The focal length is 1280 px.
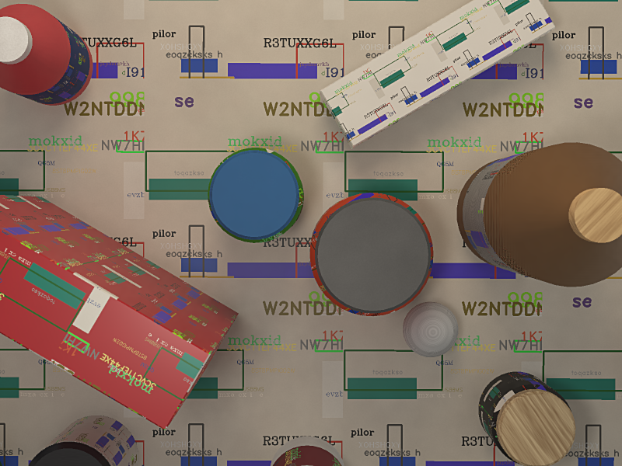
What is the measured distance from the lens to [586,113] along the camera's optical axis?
3.312 ft

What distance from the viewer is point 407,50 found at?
3.187 ft

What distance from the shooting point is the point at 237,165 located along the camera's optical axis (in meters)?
0.873

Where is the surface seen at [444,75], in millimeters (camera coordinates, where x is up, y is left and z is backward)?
(119, -101, -972)

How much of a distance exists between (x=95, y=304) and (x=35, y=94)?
0.245 metres

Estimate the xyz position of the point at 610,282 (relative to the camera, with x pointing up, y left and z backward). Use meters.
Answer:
(-0.039, -0.236, -1.012)

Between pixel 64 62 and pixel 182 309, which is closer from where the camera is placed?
pixel 182 309

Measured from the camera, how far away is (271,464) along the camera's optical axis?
996 mm

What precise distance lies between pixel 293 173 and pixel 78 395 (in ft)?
0.911

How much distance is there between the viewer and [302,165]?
3.315 ft

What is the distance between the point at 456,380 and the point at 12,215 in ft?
1.269

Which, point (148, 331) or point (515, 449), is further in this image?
point (515, 449)

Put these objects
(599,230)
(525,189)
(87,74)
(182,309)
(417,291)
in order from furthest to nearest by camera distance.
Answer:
(87,74) → (417,291) → (182,309) → (525,189) → (599,230)

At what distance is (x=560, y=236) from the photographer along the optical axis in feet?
2.407

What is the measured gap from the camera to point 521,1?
971 mm

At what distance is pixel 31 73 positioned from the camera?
34.79 inches

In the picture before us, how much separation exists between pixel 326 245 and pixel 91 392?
249 millimetres
